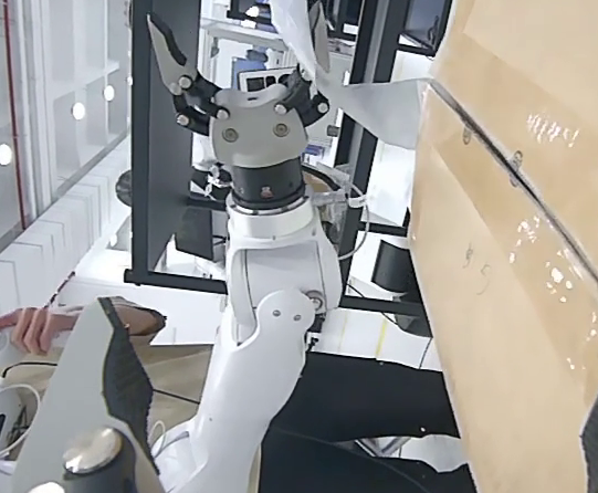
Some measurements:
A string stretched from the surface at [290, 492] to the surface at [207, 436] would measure 43.3 centimeters.
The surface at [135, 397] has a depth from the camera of 10.0 centimeters.
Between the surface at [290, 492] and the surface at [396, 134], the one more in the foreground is the surface at [396, 134].
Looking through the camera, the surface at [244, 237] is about 46.5 centimeters away.
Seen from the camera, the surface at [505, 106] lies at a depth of 21.1 centimeters.
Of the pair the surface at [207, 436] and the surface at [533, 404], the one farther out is the surface at [207, 436].
